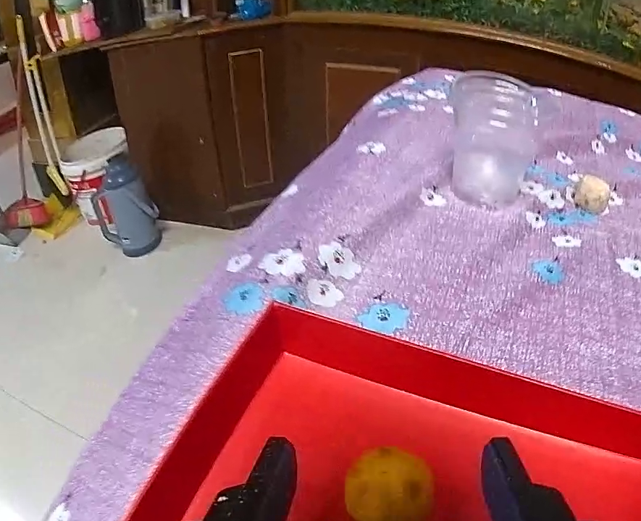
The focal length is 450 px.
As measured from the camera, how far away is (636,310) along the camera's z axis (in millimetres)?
227

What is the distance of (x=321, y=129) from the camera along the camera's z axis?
1.402 m

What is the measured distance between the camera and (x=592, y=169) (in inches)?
14.49

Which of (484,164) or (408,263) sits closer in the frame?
(408,263)

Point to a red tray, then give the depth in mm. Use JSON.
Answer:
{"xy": [464, 380], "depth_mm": 172}

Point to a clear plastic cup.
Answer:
(491, 148)

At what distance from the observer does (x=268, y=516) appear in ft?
0.279

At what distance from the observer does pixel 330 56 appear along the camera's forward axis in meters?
1.233

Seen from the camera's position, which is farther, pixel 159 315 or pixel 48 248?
pixel 48 248

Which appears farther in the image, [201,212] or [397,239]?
[201,212]

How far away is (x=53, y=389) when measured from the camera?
1129 millimetres

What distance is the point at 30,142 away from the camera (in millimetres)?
1704

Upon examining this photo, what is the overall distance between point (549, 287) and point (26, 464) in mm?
1300

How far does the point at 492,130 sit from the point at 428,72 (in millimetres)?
328

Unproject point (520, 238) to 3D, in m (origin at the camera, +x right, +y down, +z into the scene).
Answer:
(0.135, -0.018, 0.283)

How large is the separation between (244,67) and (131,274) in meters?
0.783

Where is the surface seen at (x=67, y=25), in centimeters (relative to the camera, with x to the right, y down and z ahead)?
(-97.7, -91.3, 131.5)

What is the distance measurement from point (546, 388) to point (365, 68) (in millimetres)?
1232

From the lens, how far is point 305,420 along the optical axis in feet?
0.610
